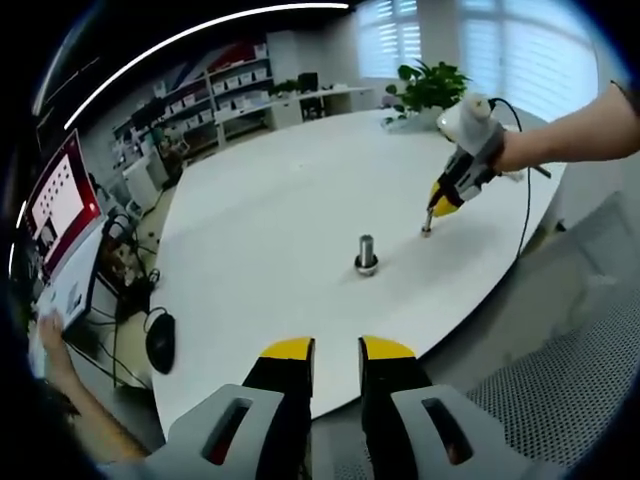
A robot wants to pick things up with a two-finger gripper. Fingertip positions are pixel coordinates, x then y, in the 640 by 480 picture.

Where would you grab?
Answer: [[353, 255], [379, 255]]

